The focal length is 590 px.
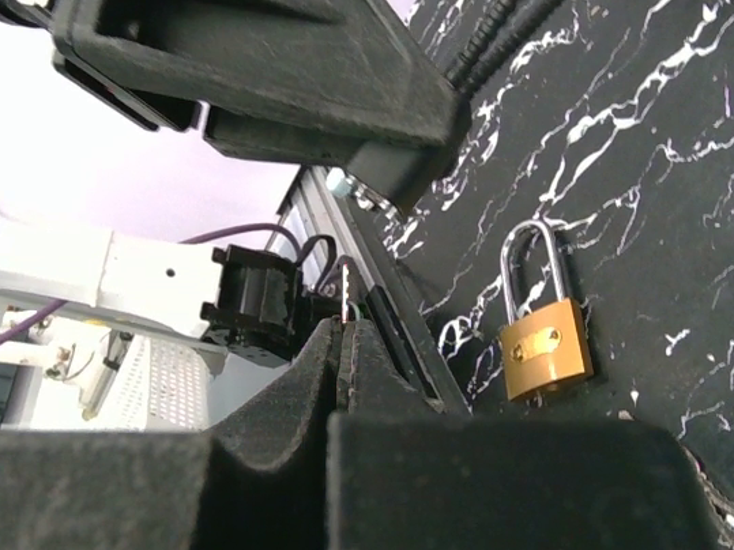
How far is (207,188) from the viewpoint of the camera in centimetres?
76.8

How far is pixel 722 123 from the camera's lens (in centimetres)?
29.9

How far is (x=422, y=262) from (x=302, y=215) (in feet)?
0.975

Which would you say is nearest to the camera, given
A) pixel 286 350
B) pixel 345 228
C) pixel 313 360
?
pixel 313 360

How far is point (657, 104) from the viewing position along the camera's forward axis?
1.109ft

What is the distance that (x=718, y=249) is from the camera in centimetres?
28.3

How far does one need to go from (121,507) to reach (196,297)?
43.6 cm

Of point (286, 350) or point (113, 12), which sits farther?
point (286, 350)

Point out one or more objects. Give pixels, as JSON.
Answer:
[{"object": "small silver key", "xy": [346, 286]}]

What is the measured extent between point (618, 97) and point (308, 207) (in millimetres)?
455

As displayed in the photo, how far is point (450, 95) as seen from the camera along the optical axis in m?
0.130

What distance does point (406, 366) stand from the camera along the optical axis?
0.474 meters

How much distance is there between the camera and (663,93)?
33.5cm

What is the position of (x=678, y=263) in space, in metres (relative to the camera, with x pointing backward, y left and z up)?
(-0.299, -0.160, 0.006)

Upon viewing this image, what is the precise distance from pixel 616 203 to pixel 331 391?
0.297 metres

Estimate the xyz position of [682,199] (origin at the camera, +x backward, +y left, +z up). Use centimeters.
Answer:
(-30.7, -16.7, 4.0)

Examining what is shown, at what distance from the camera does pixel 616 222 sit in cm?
33.9

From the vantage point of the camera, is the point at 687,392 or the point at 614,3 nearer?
the point at 687,392
